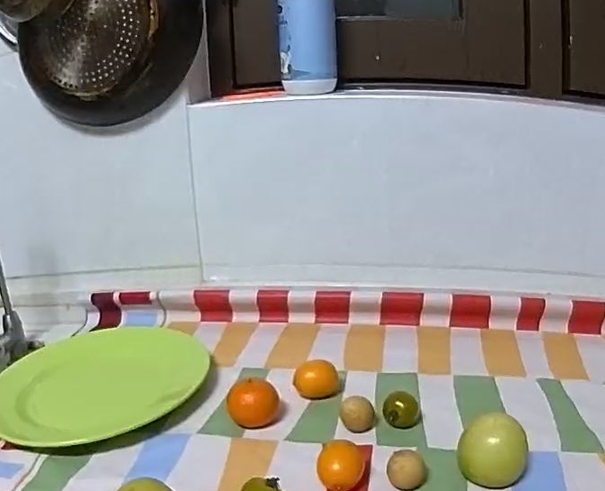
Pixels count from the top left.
Which of the two, point [316, 375] or point [515, 129], is further from the camera? Answer: point [515, 129]
Now find how far point [444, 169] is from point [316, 375]. Answer in centimeters. Number only. Answer: 26.3
Estimate depth: point [169, 117]. Answer in centimeters. Number only. Answer: 60.1
If I'm looking through this camera, how far away is point [508, 204] (centimeters)? Number only. Answer: 56.8
